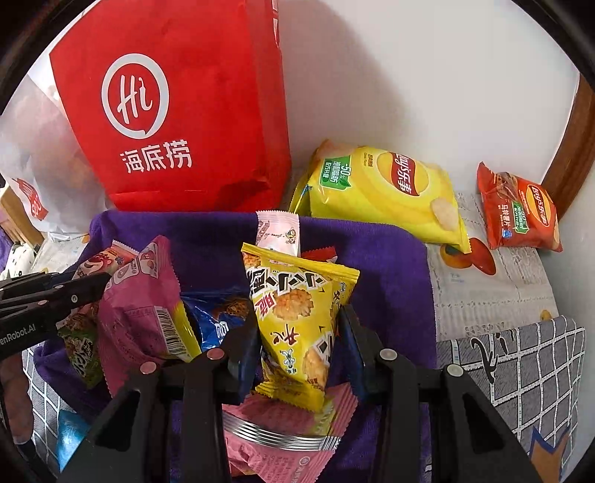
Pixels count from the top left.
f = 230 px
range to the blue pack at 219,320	135 millimetres
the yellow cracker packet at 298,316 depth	91 millimetres
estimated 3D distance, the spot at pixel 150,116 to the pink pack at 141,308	150 millimetres
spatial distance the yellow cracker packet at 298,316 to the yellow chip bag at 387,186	166 millimetres
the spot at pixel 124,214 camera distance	199 millimetres
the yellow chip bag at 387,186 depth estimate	204 millimetres
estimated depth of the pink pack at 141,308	111 millimetres
